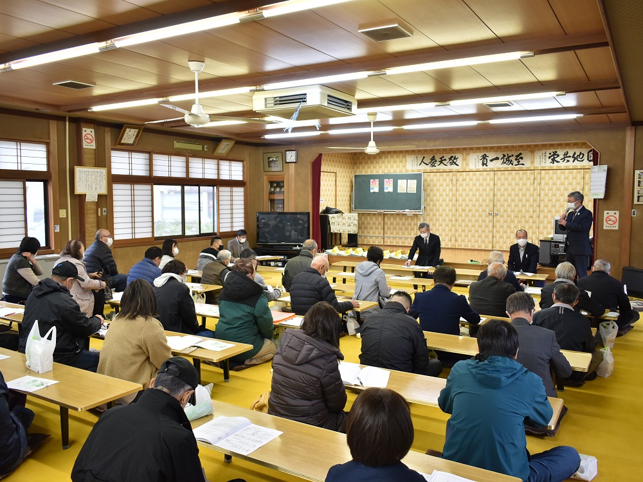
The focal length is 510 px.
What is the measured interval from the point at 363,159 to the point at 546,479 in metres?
12.6

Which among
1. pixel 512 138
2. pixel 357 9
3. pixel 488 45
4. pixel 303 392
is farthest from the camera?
pixel 512 138

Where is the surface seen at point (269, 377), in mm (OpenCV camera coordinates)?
(-538, 1403, 5223)

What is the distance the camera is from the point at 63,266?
4.29 m

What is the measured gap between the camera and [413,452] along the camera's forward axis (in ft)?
8.54

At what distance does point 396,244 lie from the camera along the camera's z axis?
46.4 ft

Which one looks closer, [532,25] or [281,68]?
[532,25]

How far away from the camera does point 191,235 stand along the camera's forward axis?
12157 millimetres

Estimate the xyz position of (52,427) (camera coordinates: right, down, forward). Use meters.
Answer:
(-2.16, 1.50, 4.07)

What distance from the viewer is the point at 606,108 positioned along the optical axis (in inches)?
329

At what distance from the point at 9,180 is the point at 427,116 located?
741 centimetres

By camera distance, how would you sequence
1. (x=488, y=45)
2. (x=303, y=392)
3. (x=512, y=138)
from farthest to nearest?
(x=512, y=138)
(x=488, y=45)
(x=303, y=392)

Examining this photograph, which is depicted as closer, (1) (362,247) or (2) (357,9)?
(2) (357,9)

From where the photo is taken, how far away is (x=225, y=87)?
662 cm

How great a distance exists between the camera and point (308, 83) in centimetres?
620

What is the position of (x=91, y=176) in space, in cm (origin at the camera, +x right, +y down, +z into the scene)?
(-440, -124, 972)

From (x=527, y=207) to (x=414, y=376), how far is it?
9928mm

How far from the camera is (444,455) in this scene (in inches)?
102

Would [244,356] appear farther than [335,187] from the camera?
No

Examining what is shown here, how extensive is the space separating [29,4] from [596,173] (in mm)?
9627

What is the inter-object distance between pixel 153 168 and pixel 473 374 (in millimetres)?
9978

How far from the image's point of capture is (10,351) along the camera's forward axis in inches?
165

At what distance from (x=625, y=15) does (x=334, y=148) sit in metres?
9.45
